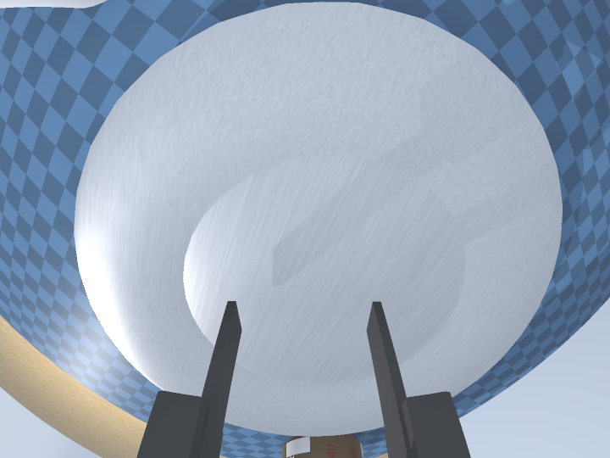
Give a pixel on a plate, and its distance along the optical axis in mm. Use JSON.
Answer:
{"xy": [318, 213], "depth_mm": 102}

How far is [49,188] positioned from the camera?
0.322 ft

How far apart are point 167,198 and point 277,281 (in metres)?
0.053

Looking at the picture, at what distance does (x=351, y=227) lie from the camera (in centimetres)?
10.5

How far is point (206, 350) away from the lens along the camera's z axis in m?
0.132

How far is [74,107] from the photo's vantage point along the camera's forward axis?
84 millimetres

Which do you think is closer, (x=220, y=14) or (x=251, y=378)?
(x=220, y=14)

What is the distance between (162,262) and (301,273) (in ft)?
0.185

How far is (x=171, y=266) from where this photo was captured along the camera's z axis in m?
0.109

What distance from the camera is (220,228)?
0.104 m

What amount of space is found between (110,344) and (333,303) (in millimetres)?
141

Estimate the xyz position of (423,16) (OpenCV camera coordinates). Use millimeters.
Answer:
(40, -72, 74)

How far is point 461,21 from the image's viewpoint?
0.242 feet

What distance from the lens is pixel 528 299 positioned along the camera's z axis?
111 millimetres

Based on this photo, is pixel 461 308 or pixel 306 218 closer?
pixel 306 218

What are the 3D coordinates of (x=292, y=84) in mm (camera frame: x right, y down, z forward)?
(-3, -41, 76)

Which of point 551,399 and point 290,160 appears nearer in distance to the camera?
point 290,160

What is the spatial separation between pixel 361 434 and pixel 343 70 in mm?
244
